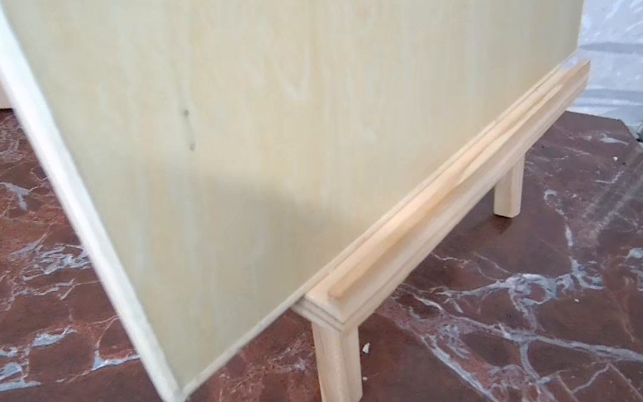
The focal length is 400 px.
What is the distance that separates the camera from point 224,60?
0.08 metres

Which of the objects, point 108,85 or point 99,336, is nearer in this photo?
point 108,85

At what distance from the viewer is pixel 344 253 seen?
124 millimetres

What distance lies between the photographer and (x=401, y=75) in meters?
0.13

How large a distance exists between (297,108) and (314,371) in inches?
5.04

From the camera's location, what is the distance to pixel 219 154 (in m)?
0.08

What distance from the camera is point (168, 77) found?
74 mm

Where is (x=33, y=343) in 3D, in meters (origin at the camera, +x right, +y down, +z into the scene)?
(-0.134, 0.062, 0.168)

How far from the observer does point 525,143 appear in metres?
0.20

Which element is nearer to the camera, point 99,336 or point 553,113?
point 99,336

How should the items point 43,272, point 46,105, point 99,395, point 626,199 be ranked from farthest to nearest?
point 626,199
point 43,272
point 99,395
point 46,105

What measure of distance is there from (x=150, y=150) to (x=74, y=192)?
0.049 ft

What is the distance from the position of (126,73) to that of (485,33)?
0.14 m

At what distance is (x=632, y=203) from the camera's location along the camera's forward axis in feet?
1.07

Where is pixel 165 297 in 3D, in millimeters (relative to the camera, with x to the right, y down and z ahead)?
(-33, 19, 79)

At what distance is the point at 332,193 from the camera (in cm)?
11.6

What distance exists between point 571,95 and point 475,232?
8.7 cm

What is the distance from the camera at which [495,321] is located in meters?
0.22

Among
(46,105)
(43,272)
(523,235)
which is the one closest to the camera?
(46,105)

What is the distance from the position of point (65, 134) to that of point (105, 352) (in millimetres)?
146

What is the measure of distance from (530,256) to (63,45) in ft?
0.90

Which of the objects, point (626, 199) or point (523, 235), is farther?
point (626, 199)

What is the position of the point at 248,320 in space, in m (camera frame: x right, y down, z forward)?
(-0.019, 0.029, 0.099)
